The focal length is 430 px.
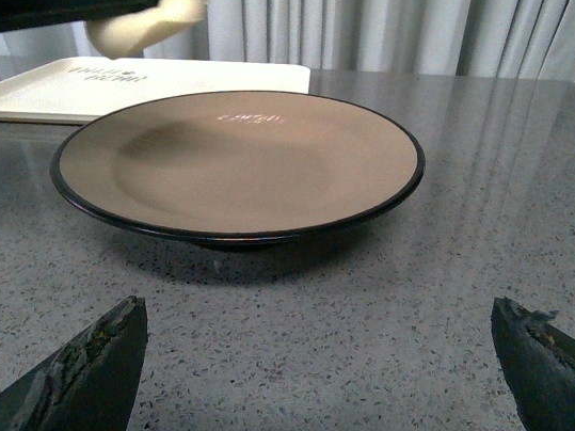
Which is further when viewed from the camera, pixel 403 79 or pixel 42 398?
pixel 403 79

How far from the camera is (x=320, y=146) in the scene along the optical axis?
1.046ft

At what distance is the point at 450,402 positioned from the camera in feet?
0.55

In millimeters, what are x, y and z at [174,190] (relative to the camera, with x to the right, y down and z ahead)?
(-74, -17, 277)

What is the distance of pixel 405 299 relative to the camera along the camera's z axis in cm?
21.8

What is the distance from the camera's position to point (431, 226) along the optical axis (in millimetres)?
280

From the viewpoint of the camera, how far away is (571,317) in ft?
0.69

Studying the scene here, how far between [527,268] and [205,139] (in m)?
0.24

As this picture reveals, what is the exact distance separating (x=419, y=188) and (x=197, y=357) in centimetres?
22.0

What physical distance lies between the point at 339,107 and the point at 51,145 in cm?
26.6

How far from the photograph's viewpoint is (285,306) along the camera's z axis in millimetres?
210

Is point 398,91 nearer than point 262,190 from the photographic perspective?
No

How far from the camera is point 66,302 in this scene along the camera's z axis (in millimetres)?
207

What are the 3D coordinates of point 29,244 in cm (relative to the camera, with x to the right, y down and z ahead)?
(-15.5, 1.8, 24.8)

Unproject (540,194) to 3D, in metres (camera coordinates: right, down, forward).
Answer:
(0.193, -0.016, 0.327)

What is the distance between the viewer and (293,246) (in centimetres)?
25.4

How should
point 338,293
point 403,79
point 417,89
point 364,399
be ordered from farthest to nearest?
point 403,79
point 417,89
point 338,293
point 364,399

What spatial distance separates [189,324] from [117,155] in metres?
0.14

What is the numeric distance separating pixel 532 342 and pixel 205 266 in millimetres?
177

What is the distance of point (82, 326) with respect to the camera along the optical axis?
0.19 m

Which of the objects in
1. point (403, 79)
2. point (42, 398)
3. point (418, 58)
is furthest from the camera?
point (418, 58)

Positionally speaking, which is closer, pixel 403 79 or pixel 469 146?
pixel 469 146

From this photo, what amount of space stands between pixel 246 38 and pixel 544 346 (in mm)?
672
